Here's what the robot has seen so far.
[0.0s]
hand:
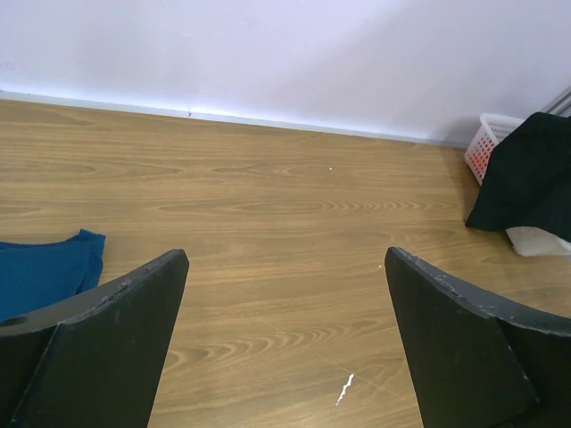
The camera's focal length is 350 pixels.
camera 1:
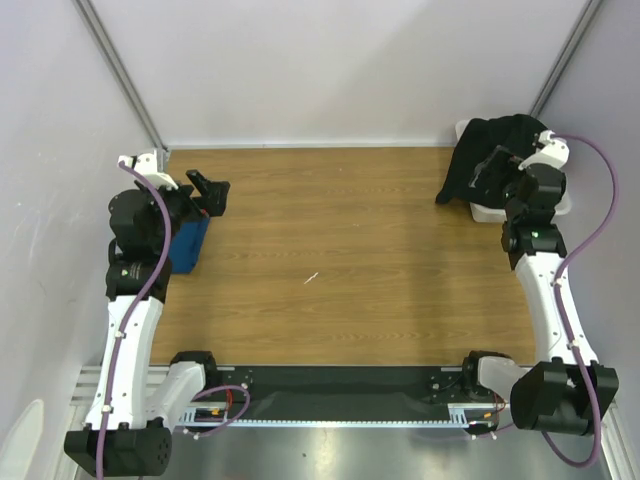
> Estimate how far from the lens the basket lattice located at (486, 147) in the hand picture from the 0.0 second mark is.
That's 74.7 cm.
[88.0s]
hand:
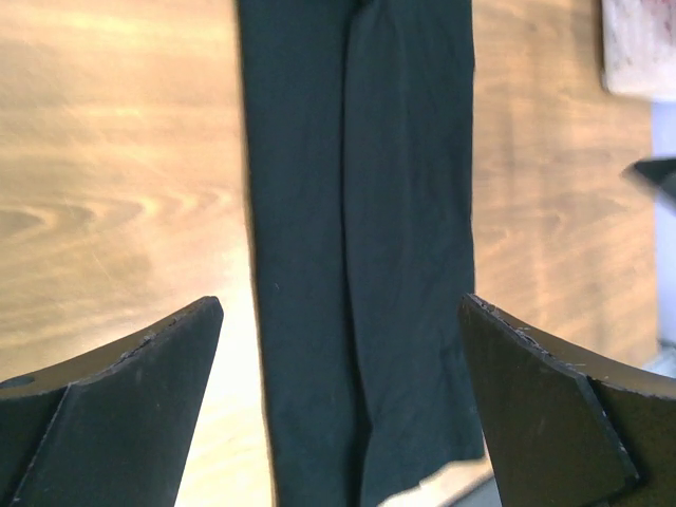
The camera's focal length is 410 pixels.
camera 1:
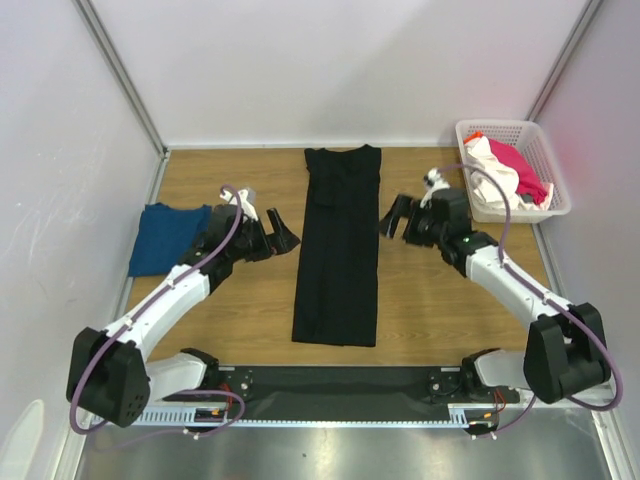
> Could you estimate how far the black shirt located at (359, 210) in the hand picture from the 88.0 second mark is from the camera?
About 31.2 cm from the camera.
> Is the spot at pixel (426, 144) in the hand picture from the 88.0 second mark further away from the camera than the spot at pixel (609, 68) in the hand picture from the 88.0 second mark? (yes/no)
no
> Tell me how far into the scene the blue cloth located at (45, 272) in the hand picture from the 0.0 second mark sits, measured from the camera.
About 39.6 cm.
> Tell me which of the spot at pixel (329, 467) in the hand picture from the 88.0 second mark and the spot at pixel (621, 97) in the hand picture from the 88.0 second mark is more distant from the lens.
The farther one is the spot at pixel (621, 97) in the hand picture from the 88.0 second mark.
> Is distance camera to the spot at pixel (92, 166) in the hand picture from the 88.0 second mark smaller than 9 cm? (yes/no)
no
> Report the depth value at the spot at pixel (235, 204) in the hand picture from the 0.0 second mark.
55.4 cm or so.
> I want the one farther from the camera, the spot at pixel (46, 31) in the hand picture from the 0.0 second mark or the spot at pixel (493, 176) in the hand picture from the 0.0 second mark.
I'd go with the spot at pixel (493, 176) in the hand picture from the 0.0 second mark.
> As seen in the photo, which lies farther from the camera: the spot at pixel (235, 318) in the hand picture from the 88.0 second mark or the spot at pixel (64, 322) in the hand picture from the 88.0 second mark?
The spot at pixel (235, 318) in the hand picture from the 88.0 second mark is further.
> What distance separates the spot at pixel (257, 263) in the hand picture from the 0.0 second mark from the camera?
51.1 cm.
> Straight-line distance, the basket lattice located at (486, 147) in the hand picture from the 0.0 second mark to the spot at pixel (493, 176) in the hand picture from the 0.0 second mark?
About 8.4 cm apart.
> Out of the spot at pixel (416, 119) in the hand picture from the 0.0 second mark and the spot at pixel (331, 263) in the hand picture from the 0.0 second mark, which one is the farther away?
That's the spot at pixel (416, 119) in the hand picture from the 0.0 second mark.
